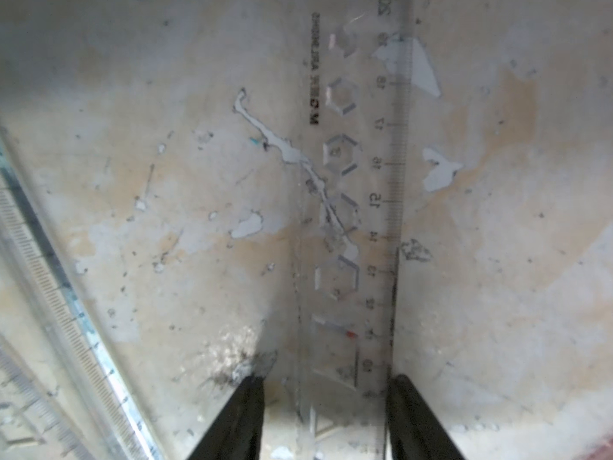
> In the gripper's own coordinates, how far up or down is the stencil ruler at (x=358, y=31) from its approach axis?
97 mm up
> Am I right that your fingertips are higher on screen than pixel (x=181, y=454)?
yes
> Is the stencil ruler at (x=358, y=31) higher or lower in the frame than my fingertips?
higher
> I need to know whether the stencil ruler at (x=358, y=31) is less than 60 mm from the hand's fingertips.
no
